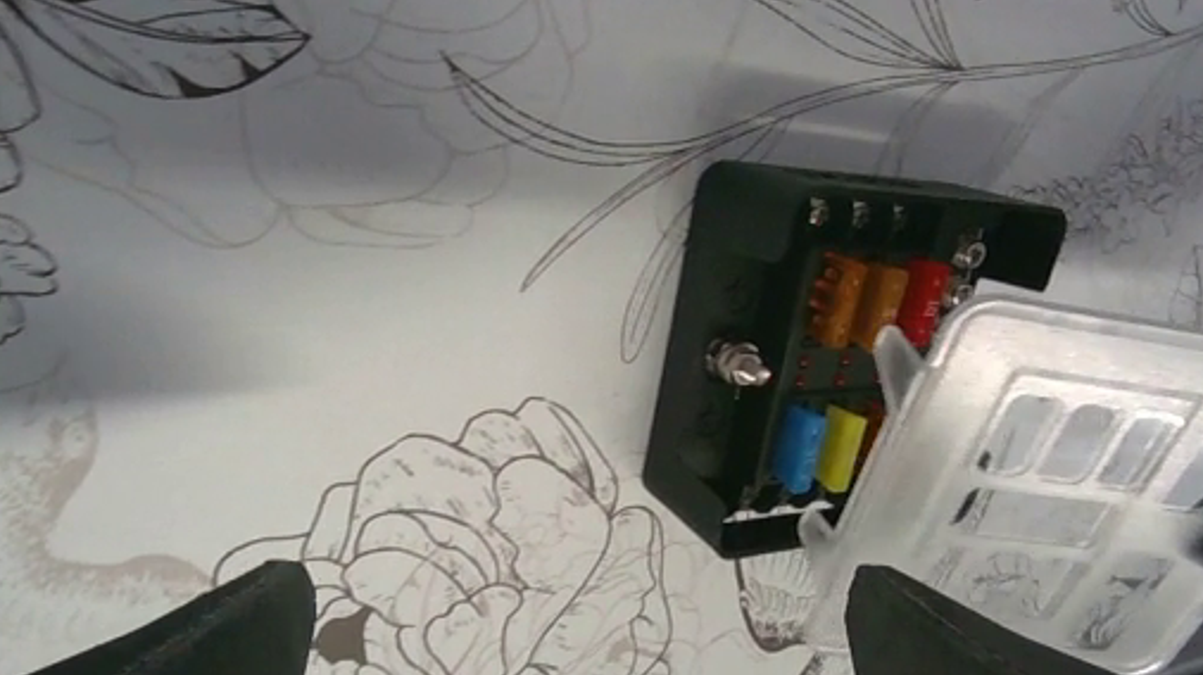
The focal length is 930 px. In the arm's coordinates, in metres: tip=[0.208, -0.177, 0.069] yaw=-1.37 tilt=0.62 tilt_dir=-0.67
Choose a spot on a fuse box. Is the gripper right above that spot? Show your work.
Fuse box: at (802, 262)
Where the gripper would land: (414, 427)
Offset right in the picture ≈ 0.078 m
Offset up in the picture ≈ 0.032 m
Picture right, in the arm's axes = (cos(yaw), sin(yaw)) = (cos(-1.37), sin(-1.37)) = (0.199, -0.980)
Picture up, in the arm's axes = (-sin(yaw), cos(yaw)) = (0.980, 0.199)
Move = offset right × picture right + offset up × picture up = 0.078 × (0.199, -0.980) + 0.032 × (0.980, 0.199) = (0.047, -0.070) m
Target = tip + move = (0.208, -0.177) + (0.047, -0.070) = (0.255, -0.247) m
Distance to move = √(0.047² + (-0.070)²) = 0.084 m
Lined up (within 0.02 m)? 0.084 ≥ 0.02, so no
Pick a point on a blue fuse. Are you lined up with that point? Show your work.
Blue fuse: at (802, 436)
Where the gripper would land: (414, 427)
Offset right in the picture ≈ 0.079 m
Offset up in the picture ≈ -0.007 m
Picture right, in the arm's axes = (cos(yaw), sin(yaw)) = (cos(-1.37), sin(-1.37)) = (0.199, -0.980)
Picture up, in the arm's axes = (-sin(yaw), cos(yaw)) = (0.980, 0.199)
Move = offset right × picture right + offset up × picture up = 0.079 × (0.199, -0.980) + (-0.007) × (0.980, 0.199) = (0.009, -0.079) m
Target = tip + move = (0.208, -0.177) + (0.009, -0.079) = (0.217, -0.256) m
Distance to move = √(0.009² + (-0.079)²) = 0.080 m
Lined up (within 0.02 m)? 0.080 ≥ 0.02, so no
